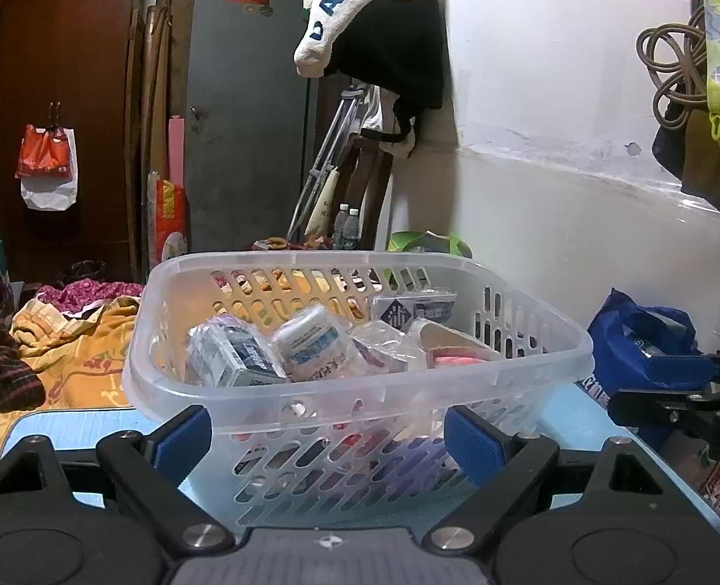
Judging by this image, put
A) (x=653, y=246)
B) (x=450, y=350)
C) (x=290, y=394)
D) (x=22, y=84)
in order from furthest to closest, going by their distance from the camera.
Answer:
(x=22, y=84)
(x=653, y=246)
(x=450, y=350)
(x=290, y=394)

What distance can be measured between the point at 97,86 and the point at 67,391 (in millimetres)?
1777

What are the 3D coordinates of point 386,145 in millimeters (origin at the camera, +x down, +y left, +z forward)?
(-507, -96, 1392)

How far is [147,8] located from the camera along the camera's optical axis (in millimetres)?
1887

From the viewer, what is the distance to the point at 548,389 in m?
0.254

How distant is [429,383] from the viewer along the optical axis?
0.193 m

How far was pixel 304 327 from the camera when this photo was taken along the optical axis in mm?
258

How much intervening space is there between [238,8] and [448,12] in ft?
5.087

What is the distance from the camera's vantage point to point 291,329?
257mm

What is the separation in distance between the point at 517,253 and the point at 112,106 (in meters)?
1.984

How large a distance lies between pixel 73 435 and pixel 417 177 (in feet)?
4.410

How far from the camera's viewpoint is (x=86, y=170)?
70.23 inches

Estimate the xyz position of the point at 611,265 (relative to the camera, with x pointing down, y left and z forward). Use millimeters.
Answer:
(-61, -522, 759)

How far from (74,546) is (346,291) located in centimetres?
31.9

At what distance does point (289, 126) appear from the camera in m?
2.478

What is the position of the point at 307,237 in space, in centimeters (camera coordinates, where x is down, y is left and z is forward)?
(-24.3, 22.9, 184.9)

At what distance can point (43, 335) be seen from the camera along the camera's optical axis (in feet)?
2.732

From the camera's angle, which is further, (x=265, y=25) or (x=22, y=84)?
(x=265, y=25)

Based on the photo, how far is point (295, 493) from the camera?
0.219 meters

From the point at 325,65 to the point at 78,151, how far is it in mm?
1515

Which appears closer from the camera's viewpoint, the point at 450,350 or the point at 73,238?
the point at 450,350

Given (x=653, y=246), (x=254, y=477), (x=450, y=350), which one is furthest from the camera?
(x=653, y=246)

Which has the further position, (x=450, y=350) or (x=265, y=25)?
(x=265, y=25)
